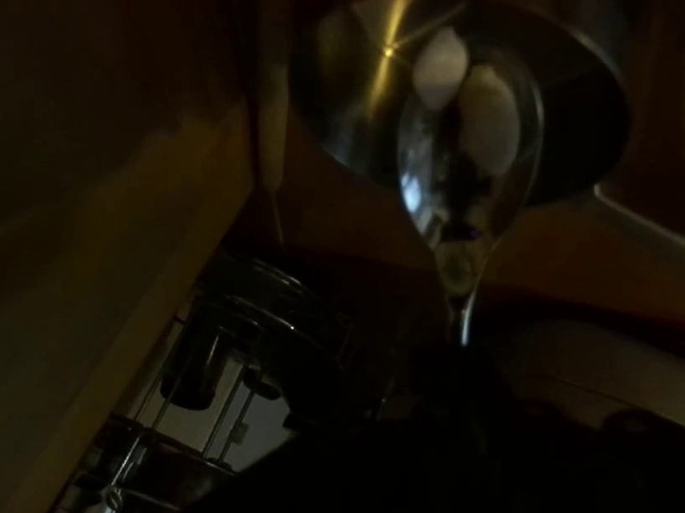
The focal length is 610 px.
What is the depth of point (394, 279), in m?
0.371
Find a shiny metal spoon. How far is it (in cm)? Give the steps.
Pixel: (465, 201)
Edges: (398, 163), (517, 211)
Span in the image = √((517 - 398)² + (211 - 163)²) = 128 px
True span ≈ 3.0 cm
Distance from the camera = focal length × true span / span in the image = 610 × 3.0 / 128 = 14.3 cm
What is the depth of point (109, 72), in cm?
16.7
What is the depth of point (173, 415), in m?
0.510
